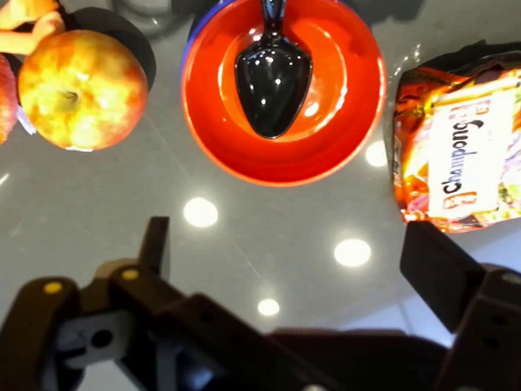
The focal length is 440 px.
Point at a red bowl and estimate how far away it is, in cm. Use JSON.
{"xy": [285, 162], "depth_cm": 34.4}
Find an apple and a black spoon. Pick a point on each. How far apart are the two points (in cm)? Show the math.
Apple: pixel (83, 91), depth ~ 29.0 cm
Black spoon: pixel (273, 88), depth ~ 31.6 cm
Difference in the image plane ~ 13.1 cm
Depth difference = 31.6 - 29.0 = 2.6 cm
Total distance = sqrt(difference in the image plane**2 + depth difference**2) = sqrt(13.1**2 + 2.6**2) = 13.4 cm
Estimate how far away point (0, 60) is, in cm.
34.4
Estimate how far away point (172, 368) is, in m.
0.10
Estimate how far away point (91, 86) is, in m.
0.29
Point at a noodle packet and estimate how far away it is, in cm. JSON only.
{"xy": [505, 147], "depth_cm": 33.1}
